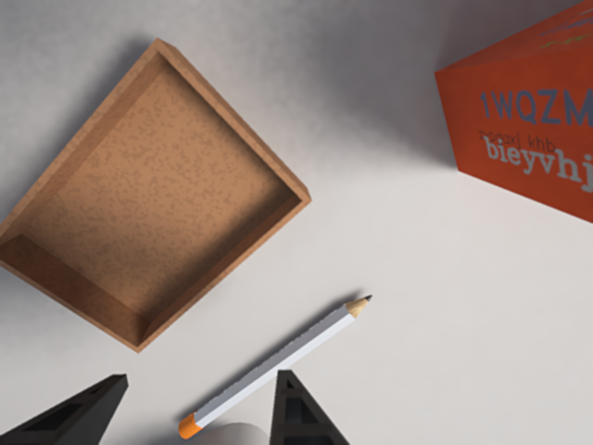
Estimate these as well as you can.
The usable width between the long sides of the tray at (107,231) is 6 cm.
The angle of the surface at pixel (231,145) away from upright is 90 deg.
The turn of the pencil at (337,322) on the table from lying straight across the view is 41 deg.
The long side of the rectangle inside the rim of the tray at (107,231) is 9 cm.
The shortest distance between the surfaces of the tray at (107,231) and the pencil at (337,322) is 5 cm.
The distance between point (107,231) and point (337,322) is 11 cm.
